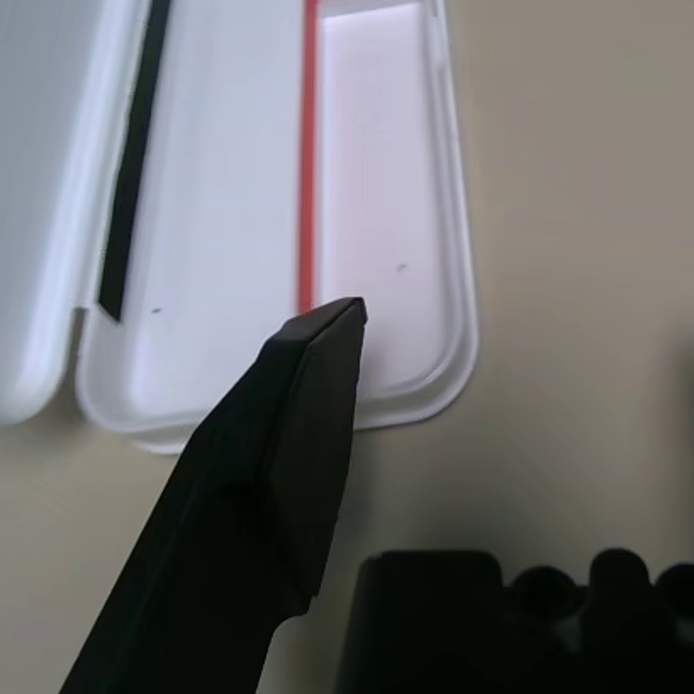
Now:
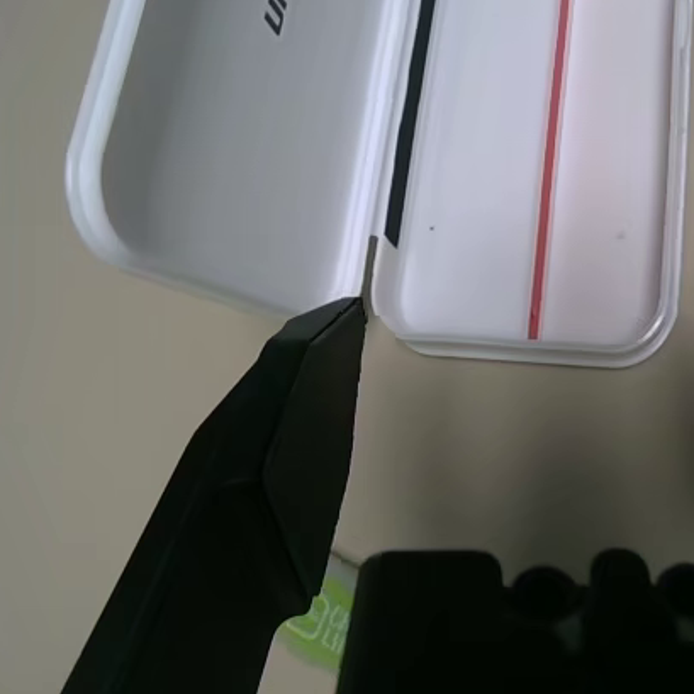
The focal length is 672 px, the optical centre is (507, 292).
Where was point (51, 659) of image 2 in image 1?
out of view
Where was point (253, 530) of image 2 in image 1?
on the gripper
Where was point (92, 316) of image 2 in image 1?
out of view
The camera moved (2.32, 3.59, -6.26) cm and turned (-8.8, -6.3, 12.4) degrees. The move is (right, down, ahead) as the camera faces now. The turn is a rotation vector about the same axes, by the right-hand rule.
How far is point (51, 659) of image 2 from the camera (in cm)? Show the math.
Same point in image 1: out of view, so can't triangulate
Depth ≈ 19.3 cm
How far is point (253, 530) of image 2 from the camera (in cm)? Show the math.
Same point in image 1: it moves with the camera, so can't triangulate
Depth ≈ 8.0 cm
